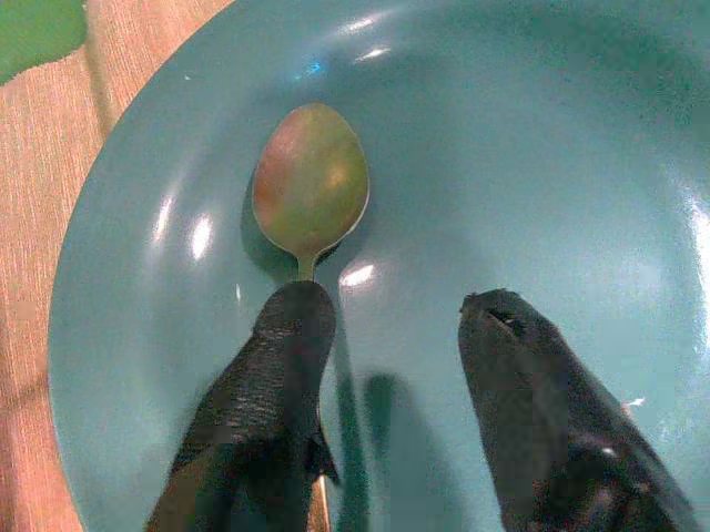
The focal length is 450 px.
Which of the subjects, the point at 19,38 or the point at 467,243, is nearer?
the point at 467,243

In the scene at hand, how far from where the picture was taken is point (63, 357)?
0.425 feet

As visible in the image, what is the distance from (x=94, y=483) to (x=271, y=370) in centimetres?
8.7

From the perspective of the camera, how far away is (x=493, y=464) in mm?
82

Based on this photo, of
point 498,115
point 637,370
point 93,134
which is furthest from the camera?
point 93,134

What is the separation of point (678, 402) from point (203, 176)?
0.500ft

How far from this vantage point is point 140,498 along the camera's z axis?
0.121 meters

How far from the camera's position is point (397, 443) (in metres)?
0.126

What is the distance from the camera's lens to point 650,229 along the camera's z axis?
0.122 metres

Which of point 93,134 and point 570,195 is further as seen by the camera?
point 93,134

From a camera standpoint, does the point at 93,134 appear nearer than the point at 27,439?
No

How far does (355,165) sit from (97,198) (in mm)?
83

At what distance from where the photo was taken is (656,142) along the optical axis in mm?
124

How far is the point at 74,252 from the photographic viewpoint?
0.137 meters

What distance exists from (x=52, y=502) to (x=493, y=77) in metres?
0.195

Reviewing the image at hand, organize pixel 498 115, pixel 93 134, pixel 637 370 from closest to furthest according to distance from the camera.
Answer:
pixel 637 370
pixel 498 115
pixel 93 134

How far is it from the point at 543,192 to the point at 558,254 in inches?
0.79

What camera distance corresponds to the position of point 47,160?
19.5cm

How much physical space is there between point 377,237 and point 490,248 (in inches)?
1.41

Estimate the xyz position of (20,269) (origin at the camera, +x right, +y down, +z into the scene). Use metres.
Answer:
(-0.131, 0.001, 0.174)

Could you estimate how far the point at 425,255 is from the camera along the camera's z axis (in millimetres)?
142

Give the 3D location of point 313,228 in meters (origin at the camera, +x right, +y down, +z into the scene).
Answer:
(-0.013, -0.012, 0.136)

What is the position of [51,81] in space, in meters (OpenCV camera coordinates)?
(-0.147, -0.090, 0.215)
